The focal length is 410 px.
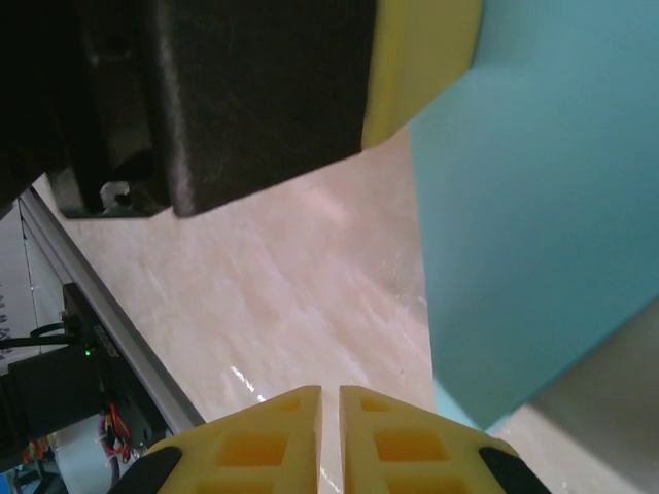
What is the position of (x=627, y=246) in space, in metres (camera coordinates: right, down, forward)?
(0.057, -0.001, 0.077)

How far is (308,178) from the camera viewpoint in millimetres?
135

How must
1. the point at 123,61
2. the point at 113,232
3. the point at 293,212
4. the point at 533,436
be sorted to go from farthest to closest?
the point at 113,232, the point at 293,212, the point at 533,436, the point at 123,61

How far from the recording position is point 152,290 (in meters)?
0.250

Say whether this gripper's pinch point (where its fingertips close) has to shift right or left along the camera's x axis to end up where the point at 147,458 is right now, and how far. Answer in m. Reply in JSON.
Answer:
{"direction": "left", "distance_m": 0.028}

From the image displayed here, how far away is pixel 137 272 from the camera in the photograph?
0.263 meters

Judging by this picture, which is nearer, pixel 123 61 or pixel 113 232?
pixel 123 61

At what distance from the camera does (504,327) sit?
3.81 inches

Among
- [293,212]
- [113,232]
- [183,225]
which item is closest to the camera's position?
[293,212]

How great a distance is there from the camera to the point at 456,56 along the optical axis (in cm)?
8.3

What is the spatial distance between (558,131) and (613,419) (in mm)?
61

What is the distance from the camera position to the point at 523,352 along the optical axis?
9.5 centimetres

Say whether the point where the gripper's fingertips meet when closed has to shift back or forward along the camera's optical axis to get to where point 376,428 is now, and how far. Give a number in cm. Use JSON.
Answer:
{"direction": "back", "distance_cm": 2.4}

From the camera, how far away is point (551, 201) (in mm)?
85

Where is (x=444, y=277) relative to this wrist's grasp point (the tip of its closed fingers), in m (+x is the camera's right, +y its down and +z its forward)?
(0.029, -0.029, 0.012)

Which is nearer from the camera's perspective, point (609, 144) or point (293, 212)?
point (609, 144)

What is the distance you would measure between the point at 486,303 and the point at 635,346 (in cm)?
3.0

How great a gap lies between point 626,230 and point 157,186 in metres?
0.085

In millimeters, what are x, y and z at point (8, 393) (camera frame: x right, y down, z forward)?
(-217, 96, 271)

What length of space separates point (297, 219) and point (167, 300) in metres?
0.132

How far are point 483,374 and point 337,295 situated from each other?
52 mm

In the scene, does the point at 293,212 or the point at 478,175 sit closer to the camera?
the point at 478,175

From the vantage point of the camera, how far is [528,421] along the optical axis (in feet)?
0.317

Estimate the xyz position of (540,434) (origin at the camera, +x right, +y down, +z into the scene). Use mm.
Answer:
(50, 44, 95)

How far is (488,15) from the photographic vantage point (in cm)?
8.6

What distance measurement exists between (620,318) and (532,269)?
0.019 metres

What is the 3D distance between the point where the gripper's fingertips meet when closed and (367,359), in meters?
0.039
